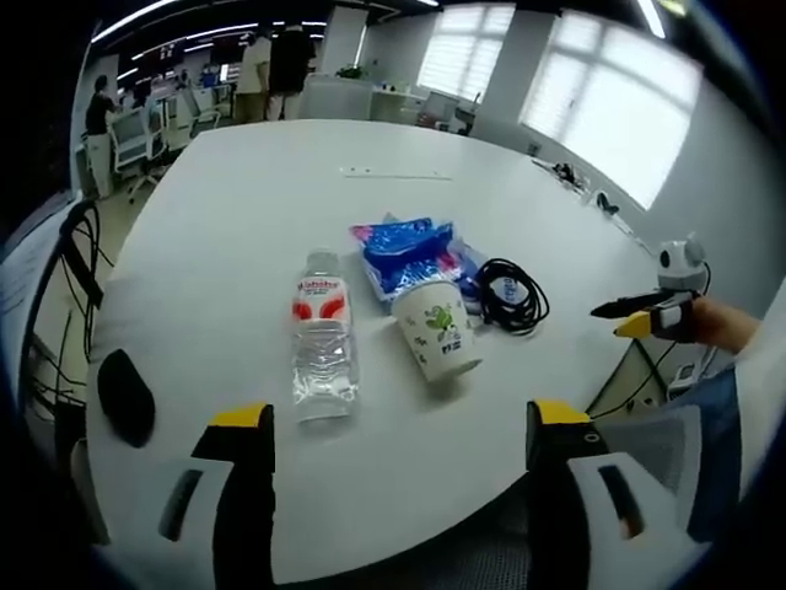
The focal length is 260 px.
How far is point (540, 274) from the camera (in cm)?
42.2
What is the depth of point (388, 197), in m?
0.467
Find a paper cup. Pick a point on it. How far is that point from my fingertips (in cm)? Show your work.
Where the fingertips would meet: pixel (395, 393), depth ≈ 12.4 cm
Paper cup: pixel (430, 312), depth ≈ 22.5 cm
Forward = object depth - fingertip depth = 22.5 - 12.4 = 10.1 cm
Right of the fingertips ≈ 2.8 cm
Down from the fingertips ≈ -3.3 cm
Straight-line distance = sqrt(forward^2 + right^2 + down^2) = sqrt(10.1^2 + 2.8^2 + (-3.3)^2) = 11.0 cm
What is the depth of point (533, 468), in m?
0.064
